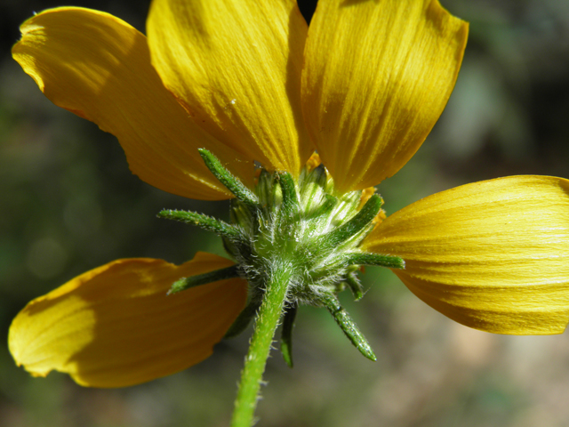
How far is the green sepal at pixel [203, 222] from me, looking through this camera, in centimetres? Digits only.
4.3

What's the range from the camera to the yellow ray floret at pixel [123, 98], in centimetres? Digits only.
4.2

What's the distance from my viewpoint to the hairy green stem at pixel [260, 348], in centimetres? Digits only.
3.8

